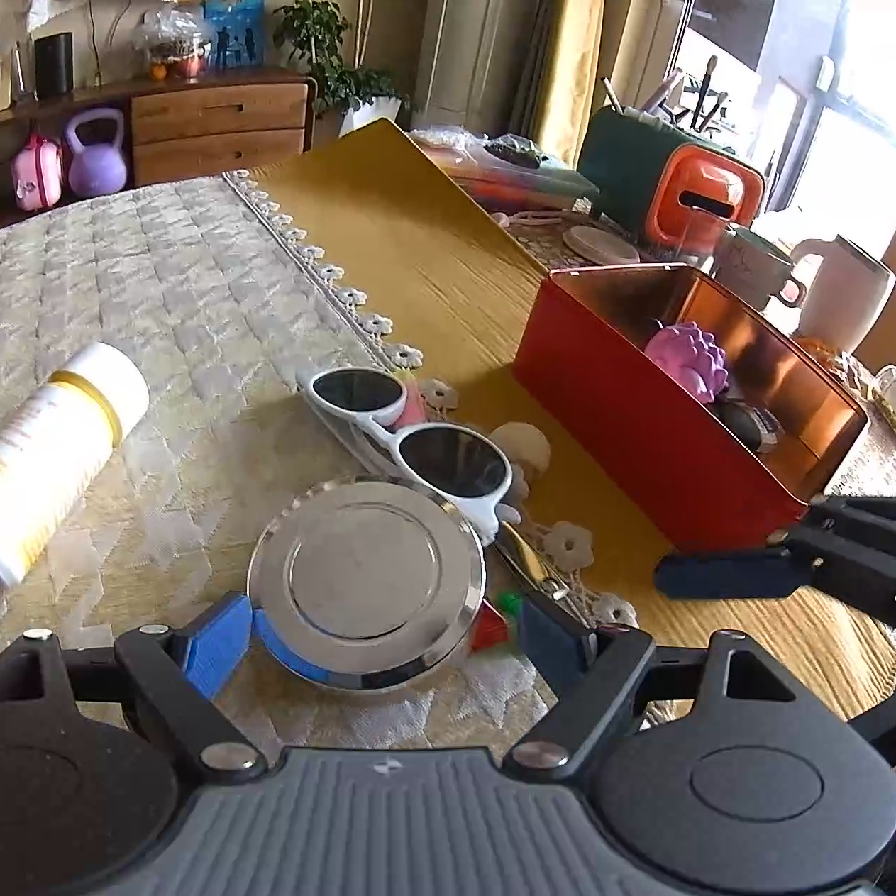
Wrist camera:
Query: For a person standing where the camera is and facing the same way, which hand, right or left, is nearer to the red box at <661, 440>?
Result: right
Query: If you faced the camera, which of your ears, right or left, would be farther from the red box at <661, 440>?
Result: right
